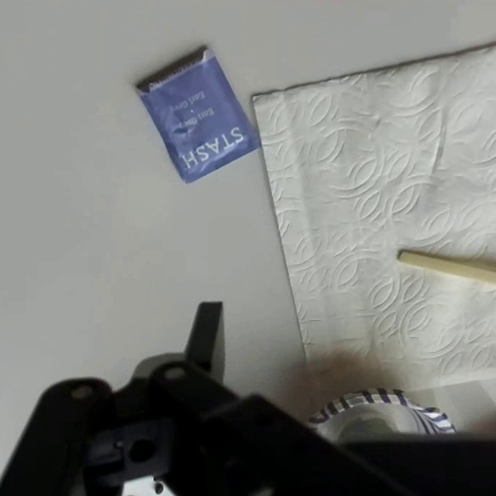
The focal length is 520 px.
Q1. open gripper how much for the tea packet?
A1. 0.061 m

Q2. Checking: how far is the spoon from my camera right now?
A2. 0.416 m

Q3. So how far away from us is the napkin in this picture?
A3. 0.391 m

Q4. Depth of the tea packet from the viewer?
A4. 0.372 m

